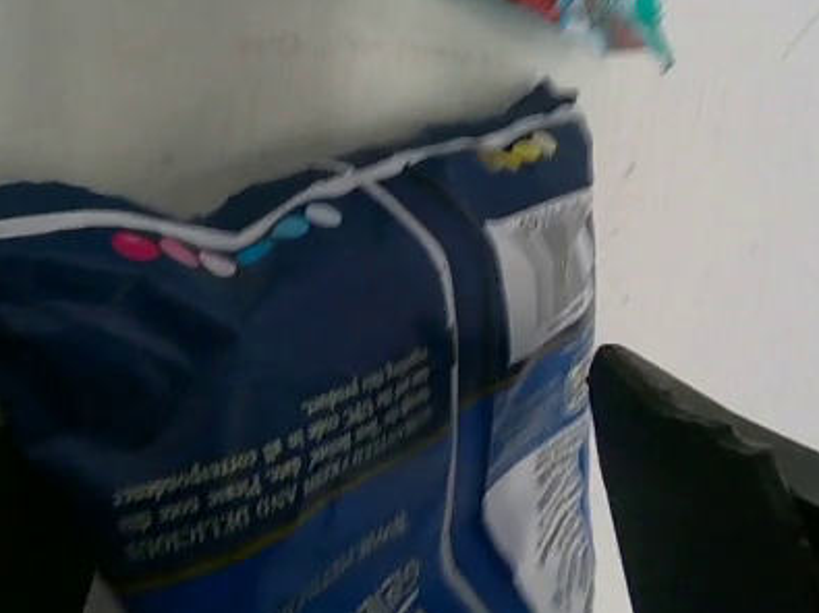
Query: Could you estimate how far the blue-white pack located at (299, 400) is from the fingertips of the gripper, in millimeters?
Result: 47 mm.
